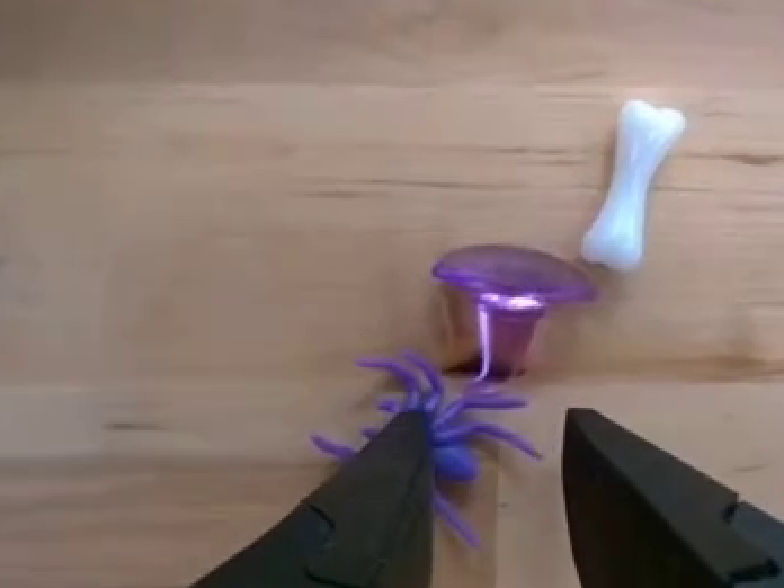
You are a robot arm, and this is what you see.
Prompt: If the arm picks up the purple spider and sets it down on the smooth whitish bone, is its sideways motion in the image rightward?
Response: yes

Prompt: If a printed copy of the photo were rotated by 180 degrees twice, where would the smooth whitish bone be, left or right?
Response: right

